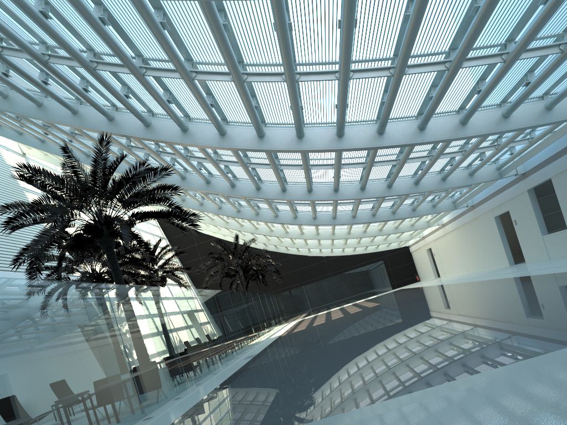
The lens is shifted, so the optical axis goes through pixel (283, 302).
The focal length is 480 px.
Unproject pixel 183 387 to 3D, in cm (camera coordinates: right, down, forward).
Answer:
(-240, 204, 1160)

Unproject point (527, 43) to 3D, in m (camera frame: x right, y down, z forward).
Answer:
(3.88, -4.11, 7.67)

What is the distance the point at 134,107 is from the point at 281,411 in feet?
27.5

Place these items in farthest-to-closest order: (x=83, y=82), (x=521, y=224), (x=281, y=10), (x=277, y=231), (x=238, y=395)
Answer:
(x=277, y=231)
(x=521, y=224)
(x=83, y=82)
(x=238, y=395)
(x=281, y=10)

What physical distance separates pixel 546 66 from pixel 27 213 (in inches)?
448

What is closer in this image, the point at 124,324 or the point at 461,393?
the point at 461,393

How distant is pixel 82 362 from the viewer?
7.56m

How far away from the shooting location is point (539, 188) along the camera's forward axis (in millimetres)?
18724

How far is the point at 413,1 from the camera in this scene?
6.92m

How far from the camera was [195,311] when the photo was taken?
575 inches

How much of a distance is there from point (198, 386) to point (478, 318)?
6.55m

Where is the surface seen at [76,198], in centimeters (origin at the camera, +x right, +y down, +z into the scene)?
(-530, -266, 1234)

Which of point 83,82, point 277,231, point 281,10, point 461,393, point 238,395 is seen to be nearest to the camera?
point 461,393

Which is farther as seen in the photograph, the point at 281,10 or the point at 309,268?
the point at 309,268

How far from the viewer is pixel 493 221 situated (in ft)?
70.0

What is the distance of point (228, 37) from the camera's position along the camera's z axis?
7949 mm

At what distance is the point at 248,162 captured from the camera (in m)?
14.9

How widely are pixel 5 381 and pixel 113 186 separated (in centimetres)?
632

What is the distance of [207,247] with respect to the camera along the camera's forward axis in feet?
142

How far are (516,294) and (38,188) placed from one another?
11.7 metres

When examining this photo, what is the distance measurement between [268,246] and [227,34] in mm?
34480

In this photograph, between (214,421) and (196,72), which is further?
(196,72)

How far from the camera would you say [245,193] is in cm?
1790
